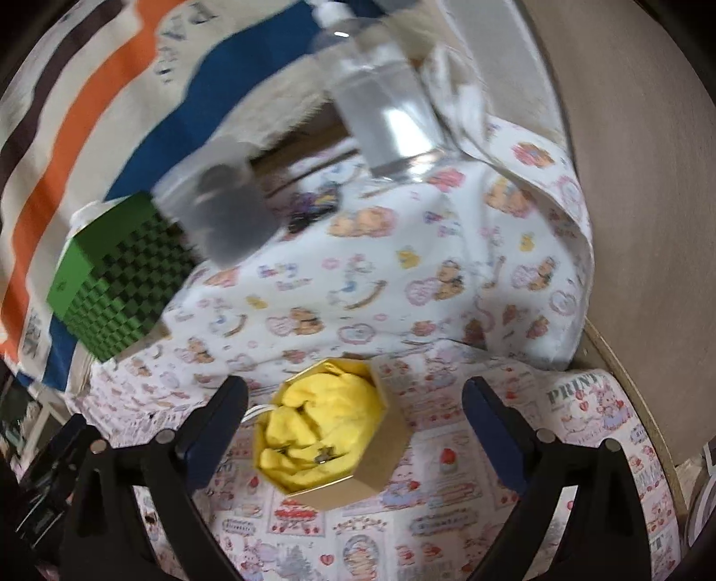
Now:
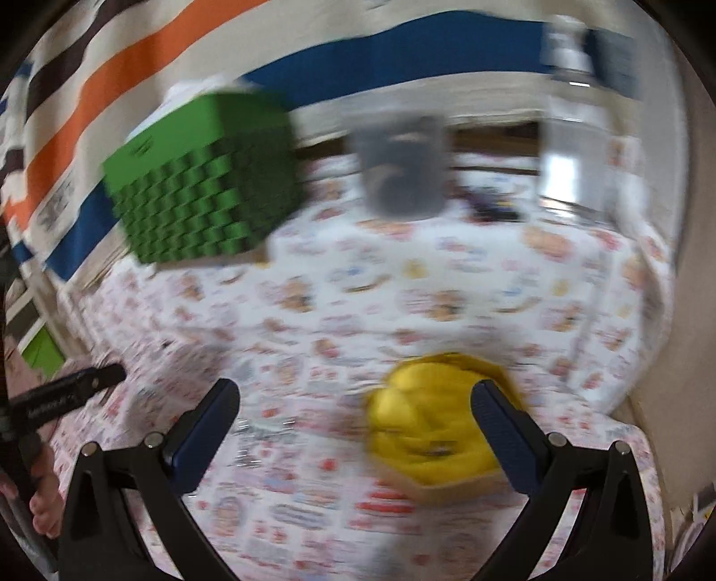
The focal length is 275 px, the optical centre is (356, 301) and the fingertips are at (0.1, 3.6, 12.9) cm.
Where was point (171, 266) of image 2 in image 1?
[122, 357]
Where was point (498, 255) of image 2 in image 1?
[313, 260]
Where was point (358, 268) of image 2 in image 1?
[222, 317]
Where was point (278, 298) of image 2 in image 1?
[190, 357]
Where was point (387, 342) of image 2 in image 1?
[285, 364]
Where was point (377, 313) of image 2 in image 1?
[259, 345]
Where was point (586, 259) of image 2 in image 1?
[425, 214]
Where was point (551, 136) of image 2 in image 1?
[341, 108]
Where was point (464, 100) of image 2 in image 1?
[256, 123]
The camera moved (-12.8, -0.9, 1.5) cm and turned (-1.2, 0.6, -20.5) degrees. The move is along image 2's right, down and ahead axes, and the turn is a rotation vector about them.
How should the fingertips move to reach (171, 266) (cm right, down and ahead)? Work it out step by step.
Same point in image 1: (122, 357)
Lens distortion: too large to triangulate
Estimated depth: about 25.6 cm
Right of the camera: about -20.7 cm
Down from the camera: about -3.9 cm
From the fingertips = (right, down, depth) - fingertips = (-20.7, -3.9, 25.6) - (0.1, 3.6, 12.9) = (-20.8, -7.5, 12.7) cm
Between the fingers? no
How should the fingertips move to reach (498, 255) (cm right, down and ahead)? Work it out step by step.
Same point in image 1: (313, 260)
Lens distortion: too large to triangulate
Estimated depth: about 18.4 cm
Right of the camera: about 10.7 cm
Down from the camera: about -3.5 cm
From the fingertips = (right, down, depth) - fingertips = (10.7, -3.5, 18.4) - (0.1, 3.6, 12.9) = (10.6, -7.1, 5.5) cm
Between the fingers? no
